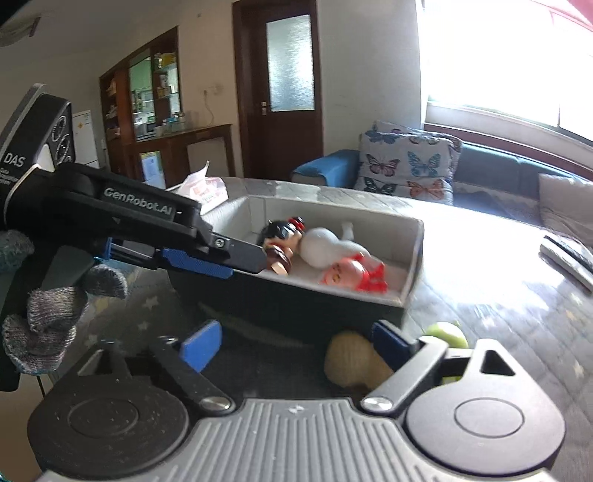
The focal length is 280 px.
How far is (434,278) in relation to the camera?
33.8 cm

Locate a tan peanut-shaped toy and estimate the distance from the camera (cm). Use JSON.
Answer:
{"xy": [356, 360], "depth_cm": 19.3}

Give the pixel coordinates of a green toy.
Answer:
(447,334)

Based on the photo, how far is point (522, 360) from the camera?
20.1 cm

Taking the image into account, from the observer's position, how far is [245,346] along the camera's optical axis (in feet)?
0.852

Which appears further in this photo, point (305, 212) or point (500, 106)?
point (500, 106)

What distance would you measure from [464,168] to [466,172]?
3.4 cm

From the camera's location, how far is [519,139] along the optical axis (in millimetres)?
1634

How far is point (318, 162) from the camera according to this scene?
151.4 cm

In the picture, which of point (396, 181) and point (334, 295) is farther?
point (396, 181)

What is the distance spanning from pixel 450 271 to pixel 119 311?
0.457 m

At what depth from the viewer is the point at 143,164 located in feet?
12.016

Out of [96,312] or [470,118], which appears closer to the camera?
[96,312]

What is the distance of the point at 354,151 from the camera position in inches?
71.20

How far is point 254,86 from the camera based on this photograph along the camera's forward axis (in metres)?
2.310

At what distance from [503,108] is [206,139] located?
2.791 metres

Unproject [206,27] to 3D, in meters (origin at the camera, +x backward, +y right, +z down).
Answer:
(-1.947, -0.893, -2.301)

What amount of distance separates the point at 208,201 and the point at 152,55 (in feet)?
11.229

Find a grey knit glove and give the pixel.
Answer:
(45, 315)

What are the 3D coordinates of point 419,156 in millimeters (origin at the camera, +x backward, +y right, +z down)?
(-1450, 738, -597)
